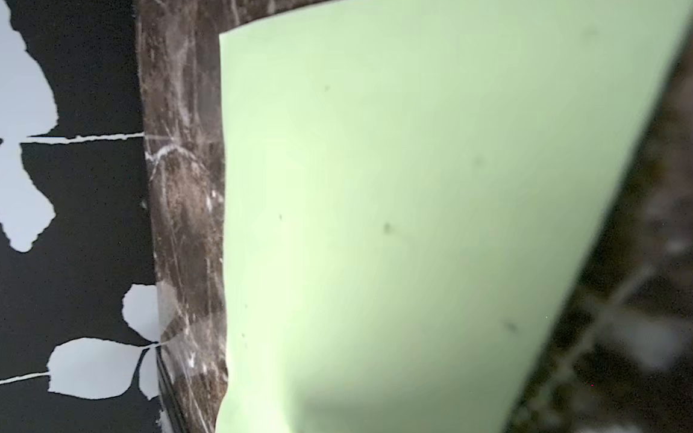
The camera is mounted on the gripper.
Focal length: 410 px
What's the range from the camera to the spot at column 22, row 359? about 0.348 m
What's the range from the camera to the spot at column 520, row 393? about 0.063 m
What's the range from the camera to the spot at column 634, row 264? about 0.052 m
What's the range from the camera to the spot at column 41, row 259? about 0.343 m
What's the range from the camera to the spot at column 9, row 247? about 0.329 m
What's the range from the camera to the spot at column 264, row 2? about 0.128 m
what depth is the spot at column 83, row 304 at about 0.371 m
